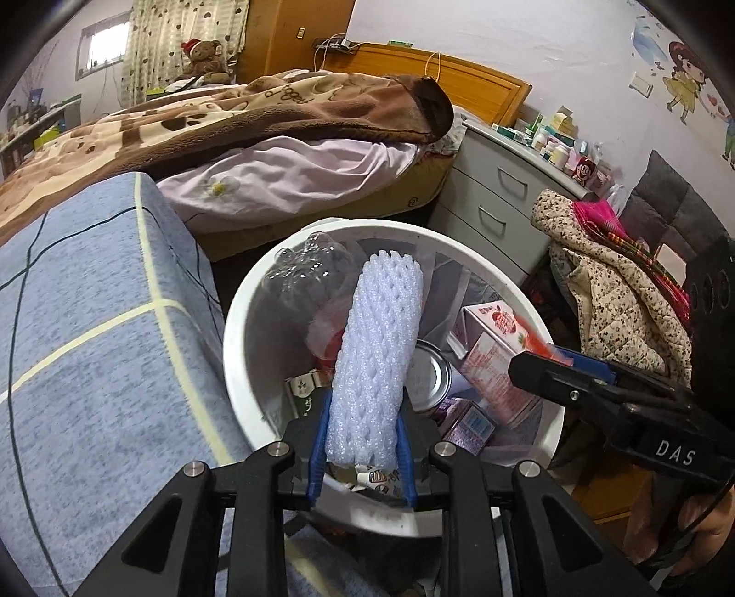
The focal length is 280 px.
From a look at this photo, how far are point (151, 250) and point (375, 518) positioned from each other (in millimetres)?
243

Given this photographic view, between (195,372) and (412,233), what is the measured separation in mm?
206

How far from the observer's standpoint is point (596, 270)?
1.262 ft

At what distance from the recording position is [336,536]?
10.9cm

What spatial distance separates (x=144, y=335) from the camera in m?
0.133

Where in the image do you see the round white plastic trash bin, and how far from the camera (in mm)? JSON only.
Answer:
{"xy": [239, 321], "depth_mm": 150}

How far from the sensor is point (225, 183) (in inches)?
16.11

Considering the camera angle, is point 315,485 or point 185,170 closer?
point 315,485

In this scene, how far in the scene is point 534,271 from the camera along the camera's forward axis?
0.673 meters

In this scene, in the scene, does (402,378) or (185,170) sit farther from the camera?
(185,170)

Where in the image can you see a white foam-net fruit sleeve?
(377,354)

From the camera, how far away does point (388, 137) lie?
598 millimetres

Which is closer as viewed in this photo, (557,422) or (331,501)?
(331,501)

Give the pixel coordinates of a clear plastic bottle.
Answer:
[299, 266]

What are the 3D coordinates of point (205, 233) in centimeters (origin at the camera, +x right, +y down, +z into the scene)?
(-28.4, -15.8, 43.1)

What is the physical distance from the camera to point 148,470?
0.093m

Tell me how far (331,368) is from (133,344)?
0.138 meters

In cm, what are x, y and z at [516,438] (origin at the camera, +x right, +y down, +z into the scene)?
(11.3, 8.6, 17.6)

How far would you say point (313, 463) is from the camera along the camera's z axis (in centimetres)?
7.5

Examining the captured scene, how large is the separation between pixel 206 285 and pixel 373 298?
33.6 cm
